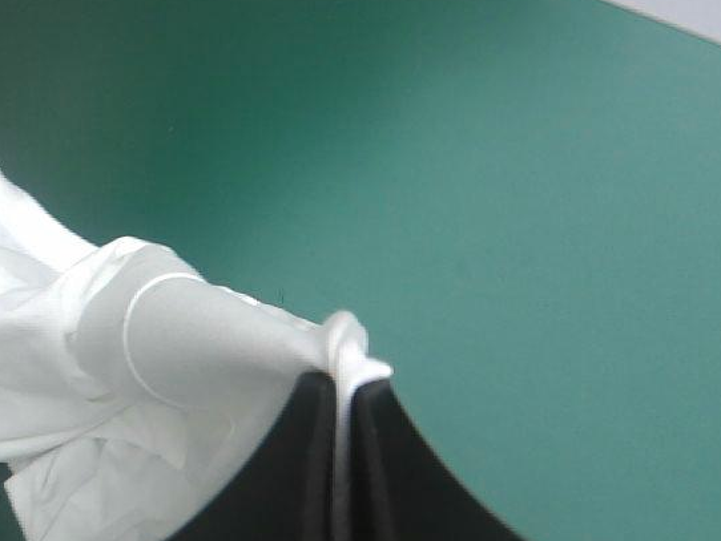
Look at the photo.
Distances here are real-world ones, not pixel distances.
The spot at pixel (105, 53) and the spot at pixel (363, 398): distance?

492mm

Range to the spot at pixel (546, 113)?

541mm

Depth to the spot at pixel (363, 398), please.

107mm

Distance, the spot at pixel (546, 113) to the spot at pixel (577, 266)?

134mm

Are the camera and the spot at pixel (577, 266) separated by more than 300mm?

yes

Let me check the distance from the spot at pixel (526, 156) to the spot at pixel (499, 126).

32mm

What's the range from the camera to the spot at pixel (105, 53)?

512mm

